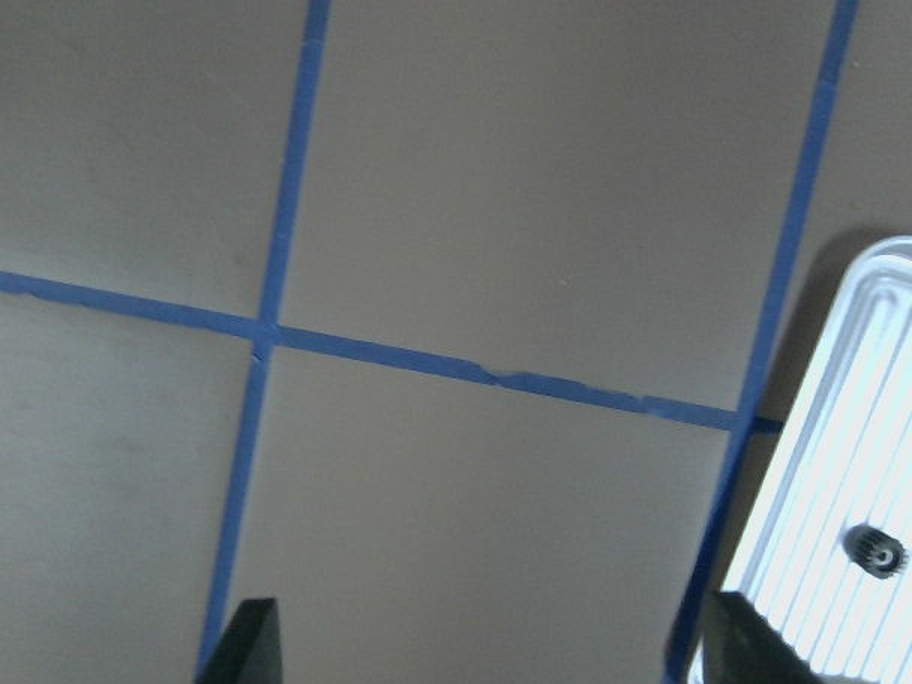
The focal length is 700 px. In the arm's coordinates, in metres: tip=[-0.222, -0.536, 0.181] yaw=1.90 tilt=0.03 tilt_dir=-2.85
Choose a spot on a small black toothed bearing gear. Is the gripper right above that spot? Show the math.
Small black toothed bearing gear: at (873, 551)
Spot straight below the gripper: (460, 444)
Offset right in the image: about 0.201 m
Offset up in the image: about -0.056 m
Image right, in the arm's axes = (cos(yaw), sin(yaw)) = (cos(1.90), sin(1.90)) = (-0.323, 0.946)
Image up, in the arm's axes = (-sin(yaw), cos(yaw)) = (-0.946, -0.323)
Move = offset right * image right + offset up * image up = 0.201 * (-0.323, 0.946) + (-0.056) * (-0.946, -0.323) = (-0.012, 0.208) m
Goal = tip + move = (-0.222, -0.536) + (-0.012, 0.208) = (-0.234, -0.328) m
Distance to move = sqrt((-0.012)^2 + 0.208^2) = 0.208 m
Lined up (within 0.02 m)? 0.208 >= 0.02, so no
